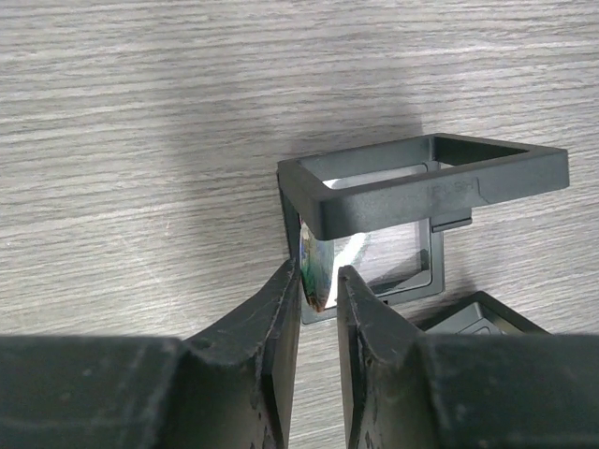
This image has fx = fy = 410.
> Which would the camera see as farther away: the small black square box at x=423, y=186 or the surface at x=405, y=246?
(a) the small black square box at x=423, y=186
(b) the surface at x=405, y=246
b
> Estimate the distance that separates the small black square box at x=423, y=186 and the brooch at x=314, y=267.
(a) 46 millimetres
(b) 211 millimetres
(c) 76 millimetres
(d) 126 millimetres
c
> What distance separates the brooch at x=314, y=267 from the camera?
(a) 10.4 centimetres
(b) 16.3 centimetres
b
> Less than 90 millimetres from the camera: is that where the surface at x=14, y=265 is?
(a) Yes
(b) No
b
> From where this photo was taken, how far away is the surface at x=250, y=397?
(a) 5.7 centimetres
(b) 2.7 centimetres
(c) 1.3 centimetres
a
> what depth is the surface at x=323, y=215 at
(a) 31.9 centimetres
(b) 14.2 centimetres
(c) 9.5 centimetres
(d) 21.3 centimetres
c
